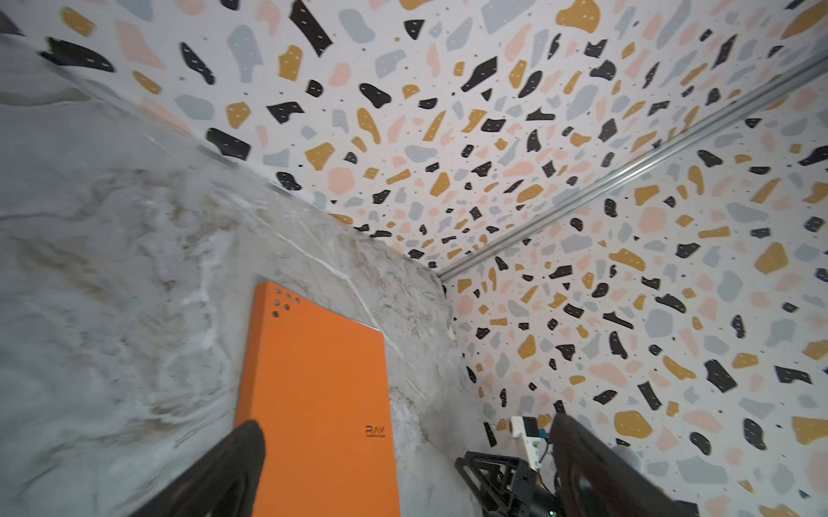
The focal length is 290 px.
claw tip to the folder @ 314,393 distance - 0.30 meters
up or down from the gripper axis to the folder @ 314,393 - down
